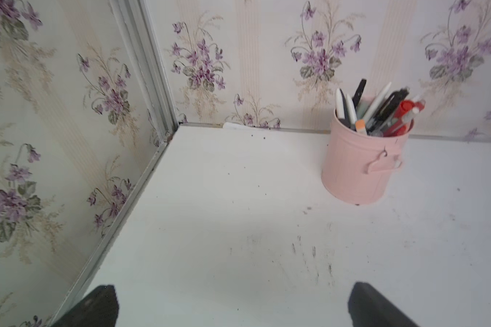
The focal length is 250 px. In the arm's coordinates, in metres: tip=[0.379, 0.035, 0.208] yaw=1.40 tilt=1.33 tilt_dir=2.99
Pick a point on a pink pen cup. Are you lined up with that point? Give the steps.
Pink pen cup: pixel (361, 165)
Spot straight below the gripper: below the picture
Gap right in the picture ≈ 0.150 m
Gap up in the picture ≈ 0.186 m
Picture right, in the arm's axes = (cos(yaw), sin(yaw)) = (cos(1.40), sin(1.40)) = (0.170, 0.985)
Picture up, in the arm's axes = (-sin(yaw), cos(yaw)) = (-0.985, 0.170)
Move = gap right × picture right + gap up × picture up = 0.150 × (0.170, 0.985) + 0.186 × (-0.985, 0.170) = (-0.158, 0.179) m
Goal = tip + move = (0.379, 0.035) + (-0.158, 0.179) = (0.221, 0.214) m
Length of the move = √((-0.158)² + 0.179²) = 0.239 m
Lined up (within 0.02 m)? 0.239 ≥ 0.02, so no
